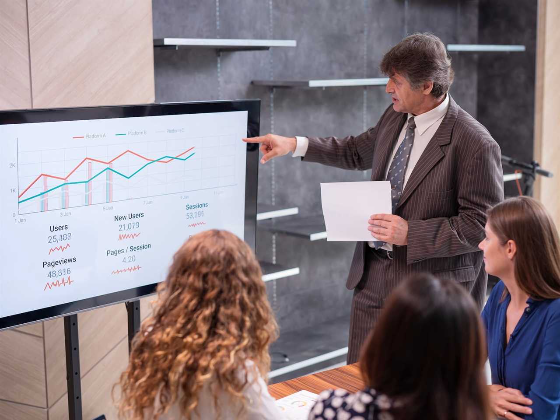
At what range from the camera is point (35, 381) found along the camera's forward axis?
224 cm

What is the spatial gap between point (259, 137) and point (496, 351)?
3.56 ft

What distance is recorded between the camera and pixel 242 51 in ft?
10.9

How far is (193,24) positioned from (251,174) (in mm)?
1096

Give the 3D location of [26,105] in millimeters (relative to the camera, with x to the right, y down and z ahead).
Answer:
(-805, -331, 2096)

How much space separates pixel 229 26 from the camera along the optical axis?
3236mm

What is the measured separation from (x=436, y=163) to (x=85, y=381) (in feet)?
4.82

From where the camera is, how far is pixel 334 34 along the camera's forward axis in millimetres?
3666

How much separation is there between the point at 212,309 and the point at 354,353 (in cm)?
131

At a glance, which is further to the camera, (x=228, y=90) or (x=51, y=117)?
(x=228, y=90)

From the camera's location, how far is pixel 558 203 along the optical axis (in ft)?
14.7

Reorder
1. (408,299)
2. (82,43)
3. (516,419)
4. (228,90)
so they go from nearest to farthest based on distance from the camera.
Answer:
1. (408,299)
2. (516,419)
3. (82,43)
4. (228,90)

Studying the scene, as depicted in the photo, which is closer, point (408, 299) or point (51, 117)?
point (408, 299)

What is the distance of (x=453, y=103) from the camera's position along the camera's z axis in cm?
230

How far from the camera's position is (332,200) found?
2264 millimetres

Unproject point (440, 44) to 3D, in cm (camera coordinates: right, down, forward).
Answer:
(55, -56, 225)

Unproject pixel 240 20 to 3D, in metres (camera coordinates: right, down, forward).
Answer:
(-0.19, -0.94, 3.28)

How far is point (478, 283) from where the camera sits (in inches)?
94.3

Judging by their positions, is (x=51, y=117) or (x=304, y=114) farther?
(x=304, y=114)

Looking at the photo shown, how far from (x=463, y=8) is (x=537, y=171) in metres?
1.20

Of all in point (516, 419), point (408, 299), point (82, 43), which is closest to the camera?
point (408, 299)

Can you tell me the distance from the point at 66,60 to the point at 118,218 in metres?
0.59

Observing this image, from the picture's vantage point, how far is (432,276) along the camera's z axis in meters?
1.06
